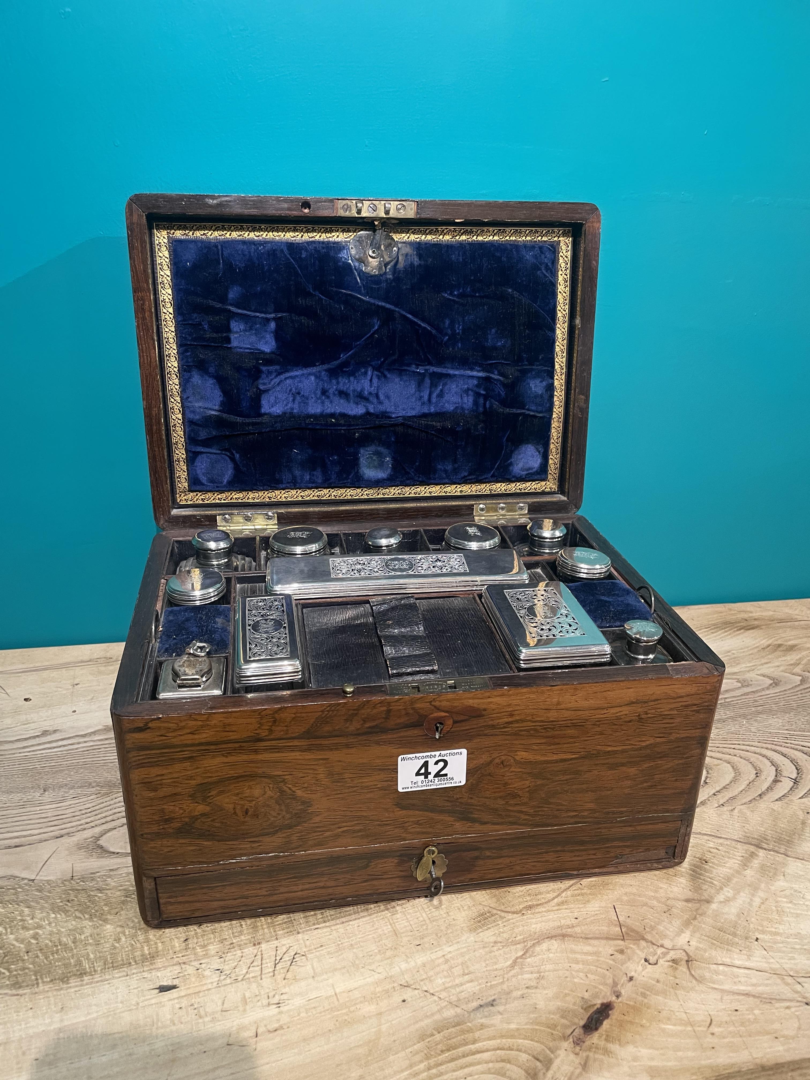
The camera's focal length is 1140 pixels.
The open wooden box lid seen at column 363, row 356 sits 29.4 in from the camera.
Going by longest dimension, the larger of the gilt embossed border and the engraved silver box lid seen at column 392, row 574 is the gilt embossed border.
In real life, the lock plate seen at column 375, row 207 is about 1.9 in long.
Based on the photo, the length of the open wooden box lid seen at column 363, row 356 is estimated at 11.5 in.
The photo places the gilt embossed border at a depth of 28.3 in.
